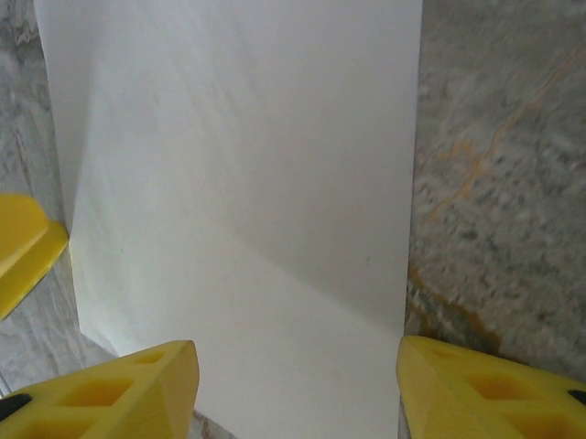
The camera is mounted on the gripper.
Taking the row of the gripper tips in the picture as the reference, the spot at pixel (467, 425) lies below it.
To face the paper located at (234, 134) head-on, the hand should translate 2.1 cm left and 4.7 cm up.
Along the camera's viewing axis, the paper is 12.0 cm out.
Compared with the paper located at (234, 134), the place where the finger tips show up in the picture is lower.
